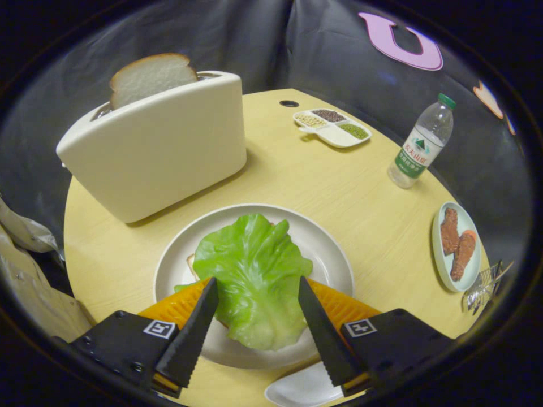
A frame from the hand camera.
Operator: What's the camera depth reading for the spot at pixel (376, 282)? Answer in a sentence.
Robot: The depth is 19.0 centimeters.
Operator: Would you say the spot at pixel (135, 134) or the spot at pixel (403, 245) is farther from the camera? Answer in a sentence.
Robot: That would be the spot at pixel (403, 245).
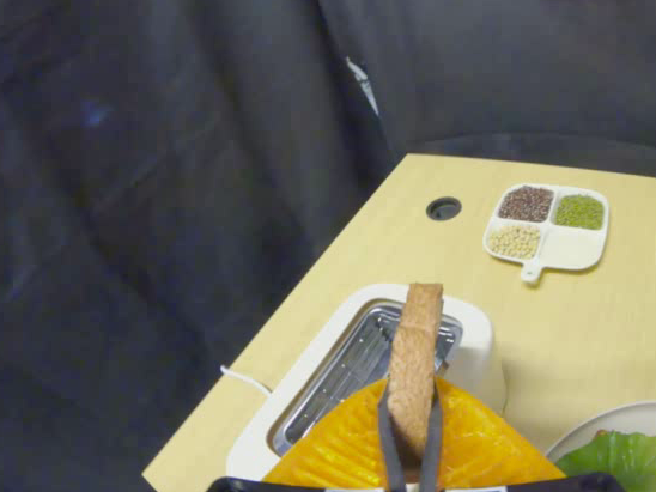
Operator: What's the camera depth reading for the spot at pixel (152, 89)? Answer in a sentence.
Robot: The depth is 51.5 centimeters.
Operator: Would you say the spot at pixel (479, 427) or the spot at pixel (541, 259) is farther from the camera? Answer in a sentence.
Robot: That would be the spot at pixel (541, 259).
